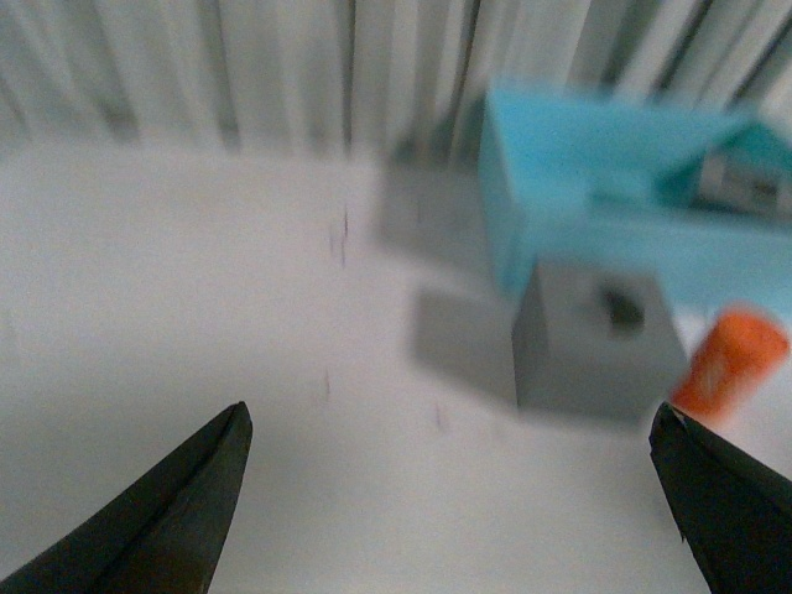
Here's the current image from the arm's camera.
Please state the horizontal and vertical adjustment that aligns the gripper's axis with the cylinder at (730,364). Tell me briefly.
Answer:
Go 8.4 inches right and 5.0 inches down.
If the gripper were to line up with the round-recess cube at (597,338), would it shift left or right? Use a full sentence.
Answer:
Aligning the TCP with the round-recess cube at (597,338) requires a shift to the right.
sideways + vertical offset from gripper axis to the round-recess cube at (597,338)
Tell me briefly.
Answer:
Move 5.1 inches right and 4.7 inches down.
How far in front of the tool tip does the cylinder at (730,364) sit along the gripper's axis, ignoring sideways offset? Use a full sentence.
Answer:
Depth-wise, along the approach, the cylinder at (730,364) lies in front of the fingers by 7.2 inches.
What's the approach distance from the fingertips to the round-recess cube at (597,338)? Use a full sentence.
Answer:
The round-recess cube at (597,338) lies ahead of the gripper tips, along the gripper axis, by 7.9 inches.
